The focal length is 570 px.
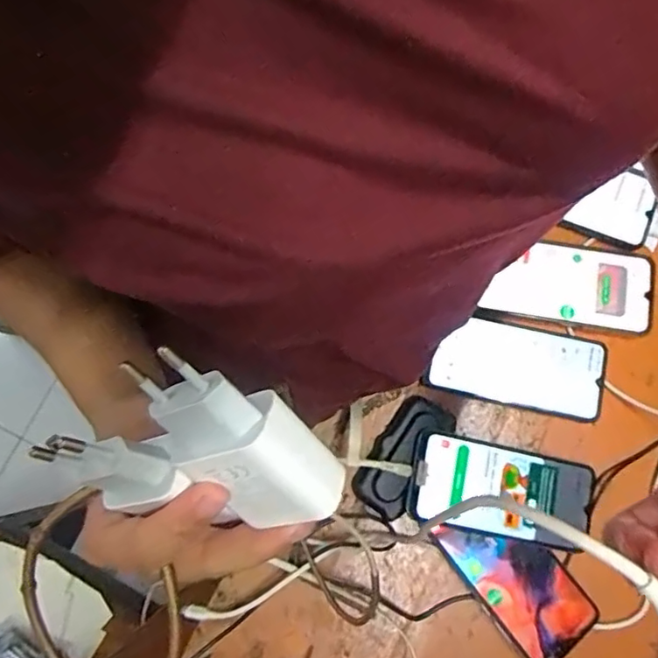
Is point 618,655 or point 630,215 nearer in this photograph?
point 618,655

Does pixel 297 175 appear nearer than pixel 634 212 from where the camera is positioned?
Yes

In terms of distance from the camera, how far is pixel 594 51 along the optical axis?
7.31 inches

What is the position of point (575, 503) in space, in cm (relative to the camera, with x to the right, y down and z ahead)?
(21.4, 15.1, 49.2)

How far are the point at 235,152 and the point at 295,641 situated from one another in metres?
0.43

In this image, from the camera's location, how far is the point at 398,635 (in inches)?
19.01

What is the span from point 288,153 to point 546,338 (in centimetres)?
40.5

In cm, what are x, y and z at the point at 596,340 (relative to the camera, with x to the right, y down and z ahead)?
(25.1, 1.1, 53.3)

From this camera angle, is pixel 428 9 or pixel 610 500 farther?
pixel 610 500

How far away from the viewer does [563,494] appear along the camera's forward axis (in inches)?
19.37

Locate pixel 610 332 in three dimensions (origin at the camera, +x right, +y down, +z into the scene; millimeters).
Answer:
(263, 4, 530)

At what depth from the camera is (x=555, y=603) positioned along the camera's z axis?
0.47 meters

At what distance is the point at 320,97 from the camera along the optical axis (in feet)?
0.62

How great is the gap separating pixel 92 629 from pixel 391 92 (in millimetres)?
915

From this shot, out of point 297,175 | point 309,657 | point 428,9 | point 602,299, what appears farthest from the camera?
point 602,299

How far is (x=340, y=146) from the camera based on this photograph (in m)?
0.20

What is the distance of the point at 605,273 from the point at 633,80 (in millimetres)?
378

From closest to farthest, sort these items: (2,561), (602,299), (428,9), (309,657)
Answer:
1. (428,9)
2. (309,657)
3. (602,299)
4. (2,561)

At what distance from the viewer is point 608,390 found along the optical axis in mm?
529

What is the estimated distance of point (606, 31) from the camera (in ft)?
0.60

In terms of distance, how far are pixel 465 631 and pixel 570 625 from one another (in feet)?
0.28

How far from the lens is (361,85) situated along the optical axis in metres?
0.19
